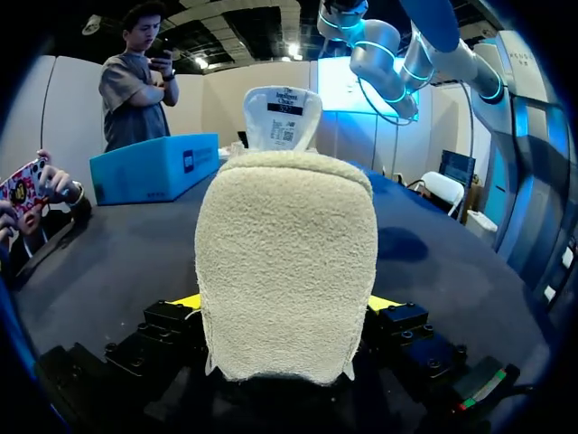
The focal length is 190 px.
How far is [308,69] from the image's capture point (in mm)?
1782

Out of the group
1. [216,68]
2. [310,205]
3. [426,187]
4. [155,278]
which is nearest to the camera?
[310,205]

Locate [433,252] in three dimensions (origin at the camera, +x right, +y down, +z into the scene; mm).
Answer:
(208, 45, 212)

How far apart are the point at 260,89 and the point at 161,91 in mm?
851

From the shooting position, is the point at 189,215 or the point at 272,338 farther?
the point at 189,215

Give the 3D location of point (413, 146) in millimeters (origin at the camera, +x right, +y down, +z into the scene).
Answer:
(1546, -927, 1847)

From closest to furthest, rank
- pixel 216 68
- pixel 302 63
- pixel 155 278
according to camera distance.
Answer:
pixel 155 278 → pixel 302 63 → pixel 216 68

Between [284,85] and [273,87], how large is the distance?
234.3 cm

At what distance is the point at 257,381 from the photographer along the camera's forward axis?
0.156 feet

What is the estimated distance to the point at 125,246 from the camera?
199 mm

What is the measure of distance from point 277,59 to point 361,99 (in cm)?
281.1

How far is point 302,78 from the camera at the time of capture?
6.047ft

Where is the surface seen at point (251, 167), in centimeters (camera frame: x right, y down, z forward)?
(-1.0, -1.6, 5.4)

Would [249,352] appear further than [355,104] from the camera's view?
No

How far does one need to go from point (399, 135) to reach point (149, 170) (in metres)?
2.389

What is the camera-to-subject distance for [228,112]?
2153mm

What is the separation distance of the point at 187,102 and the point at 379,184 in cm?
257.0

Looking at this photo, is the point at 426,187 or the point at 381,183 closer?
the point at 381,183

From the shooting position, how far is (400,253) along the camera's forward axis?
214 millimetres

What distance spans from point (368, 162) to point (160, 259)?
2288 millimetres

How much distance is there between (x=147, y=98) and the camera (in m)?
0.492

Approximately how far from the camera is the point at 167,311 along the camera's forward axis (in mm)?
63

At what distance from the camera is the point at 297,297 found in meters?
0.051
